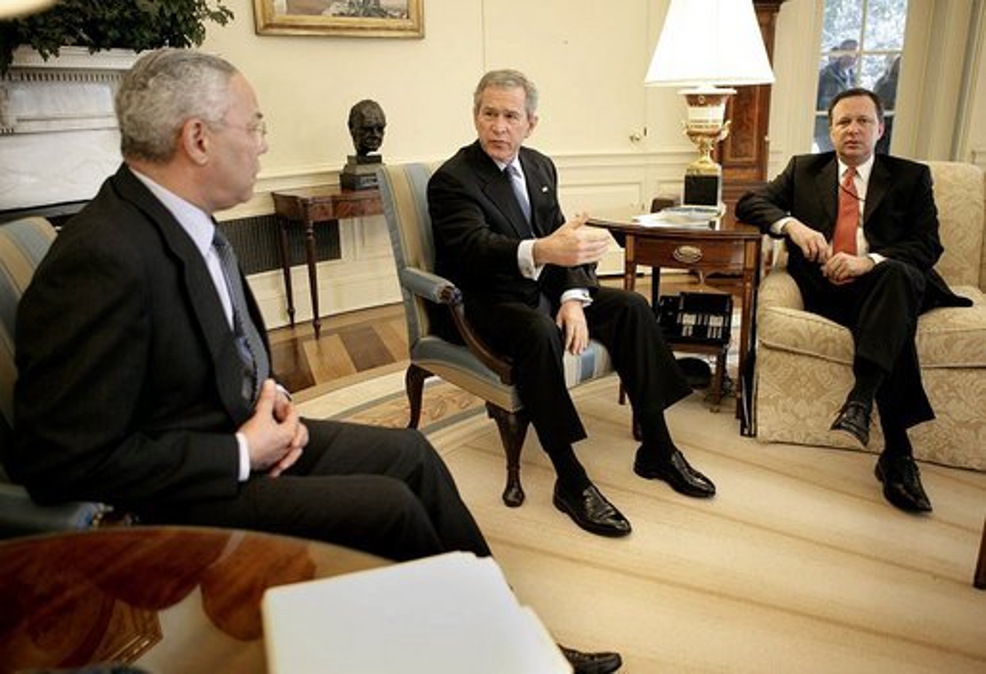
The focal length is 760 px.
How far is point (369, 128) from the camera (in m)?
3.72
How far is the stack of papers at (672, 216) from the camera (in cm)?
264.5
